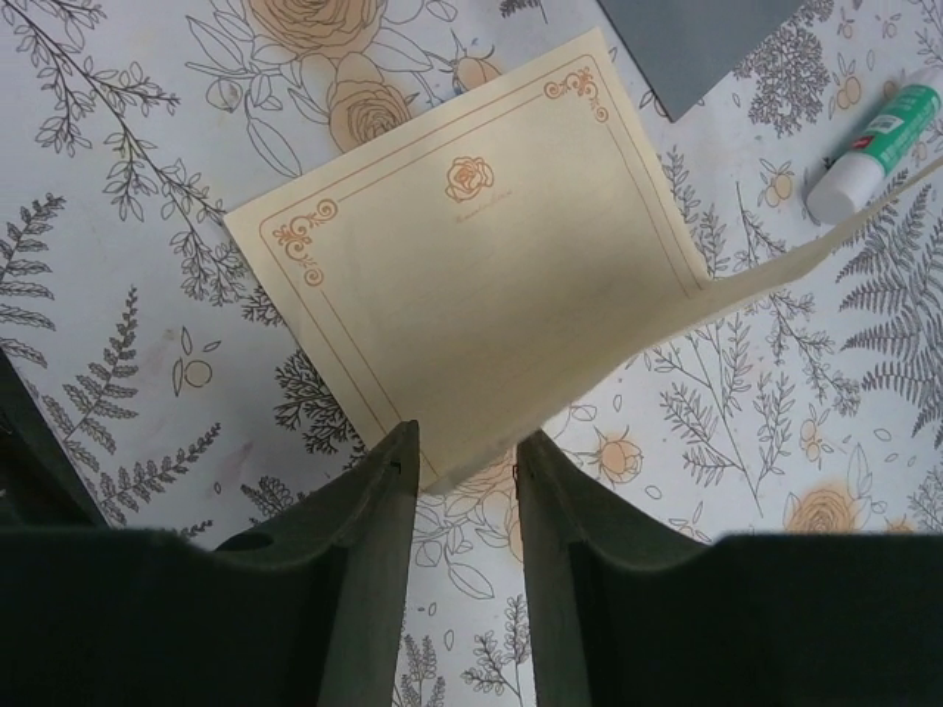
Q: What lateral offset separates the glue stick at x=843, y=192 from the gripper's fingertips? Reply in plain English.
A: The left/right displacement of the glue stick relative to the tool tip is 14.8 cm right.
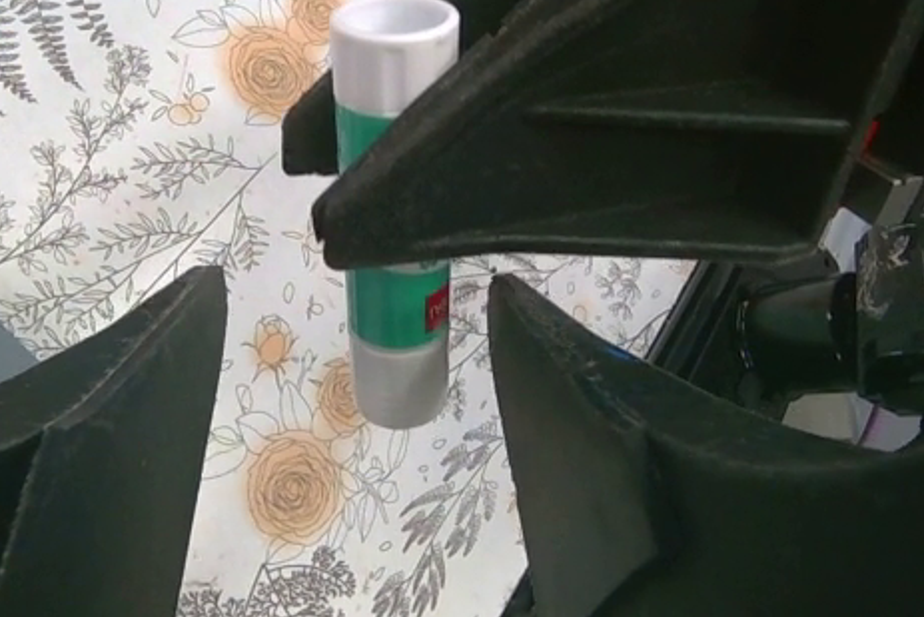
Q: What lateral offset separates the small white cap at x=402, y=384 from the gripper's fingertips? Reply in plain English.
A: The left/right displacement of the small white cap at x=402, y=384 relative to the tool tip is 0.9 cm right.
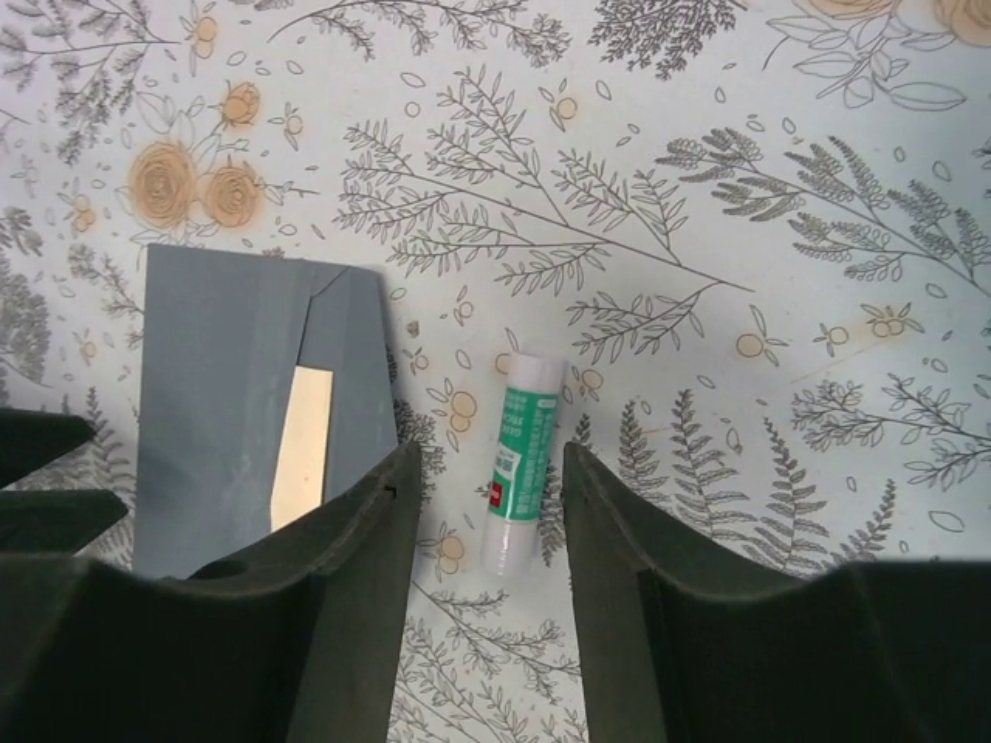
Q: What lateral offset separates the envelope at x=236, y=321 from the gripper's fingertips? Reply in plain English.
A: The left/right displacement of the envelope relative to the tool tip is 11.7 cm left.
